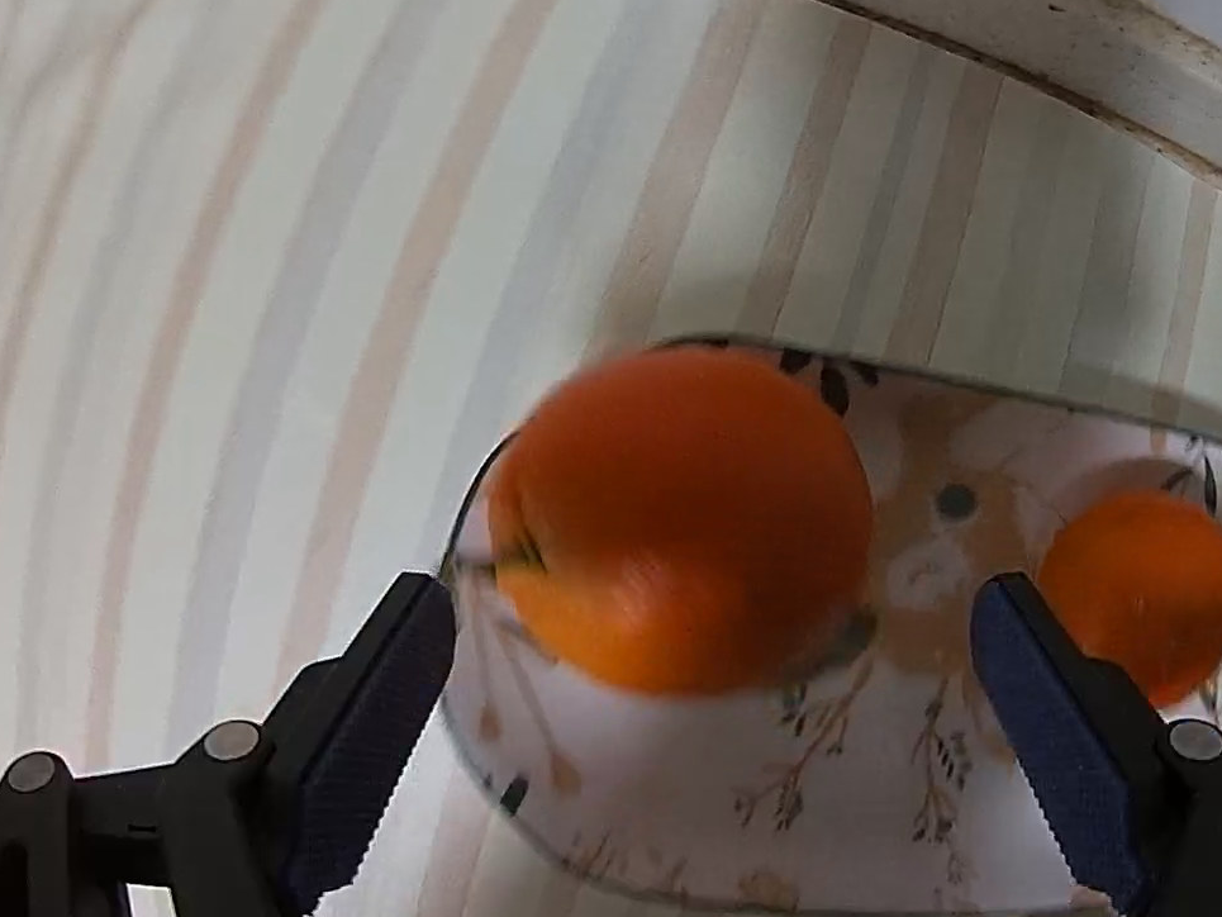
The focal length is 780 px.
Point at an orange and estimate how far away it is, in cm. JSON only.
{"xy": [678, 512], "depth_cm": 14.3}
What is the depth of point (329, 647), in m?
0.208
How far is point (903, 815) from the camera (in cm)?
20.4
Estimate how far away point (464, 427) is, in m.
0.217
